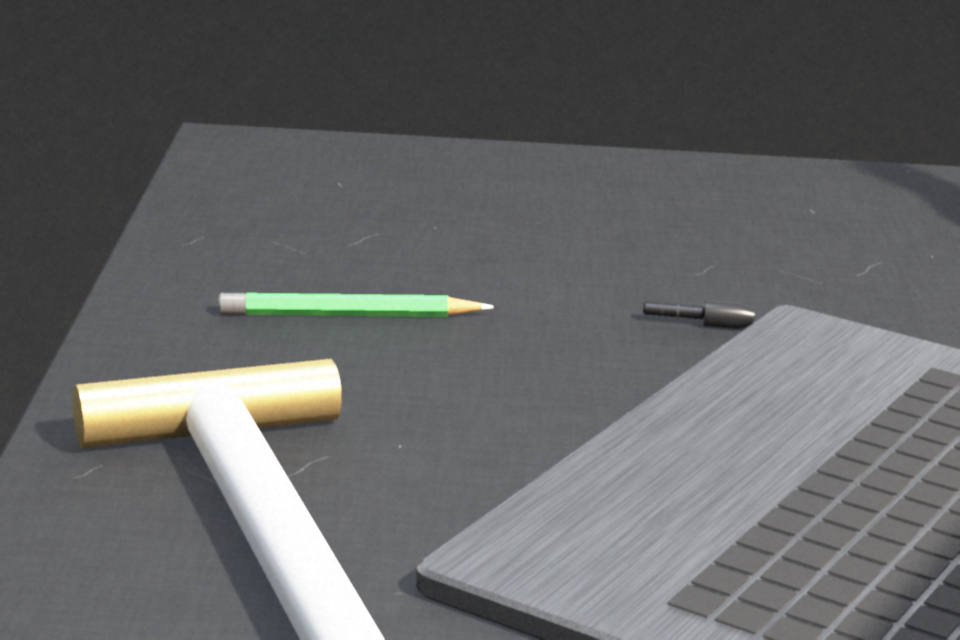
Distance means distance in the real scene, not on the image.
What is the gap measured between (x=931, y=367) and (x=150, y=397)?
0.357 meters

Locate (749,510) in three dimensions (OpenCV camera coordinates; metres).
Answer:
(0.106, 0.075, 0.848)

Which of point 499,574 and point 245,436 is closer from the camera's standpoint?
point 499,574

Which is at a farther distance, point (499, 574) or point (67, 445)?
point (67, 445)

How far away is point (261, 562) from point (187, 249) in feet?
1.153

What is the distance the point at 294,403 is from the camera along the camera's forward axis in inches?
35.92

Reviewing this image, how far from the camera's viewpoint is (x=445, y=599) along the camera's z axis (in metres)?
0.790

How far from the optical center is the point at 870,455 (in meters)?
0.897

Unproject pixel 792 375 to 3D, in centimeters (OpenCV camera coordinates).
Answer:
(14.1, 2.5, 97.1)

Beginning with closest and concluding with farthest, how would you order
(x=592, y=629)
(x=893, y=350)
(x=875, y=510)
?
1. (x=592, y=629)
2. (x=875, y=510)
3. (x=893, y=350)

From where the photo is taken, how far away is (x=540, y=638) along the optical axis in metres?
0.772

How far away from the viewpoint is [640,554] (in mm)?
811

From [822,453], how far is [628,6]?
3464 mm

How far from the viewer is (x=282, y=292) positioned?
1.065 meters

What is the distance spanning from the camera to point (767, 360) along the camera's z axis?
0.986 meters

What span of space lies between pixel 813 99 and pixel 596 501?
298.9cm

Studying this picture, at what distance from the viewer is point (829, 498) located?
86.1 cm

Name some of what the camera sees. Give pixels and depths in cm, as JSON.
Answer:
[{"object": "hammer", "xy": [245, 469], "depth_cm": 83.3}, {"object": "plug", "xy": [710, 313], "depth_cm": 104.3}]
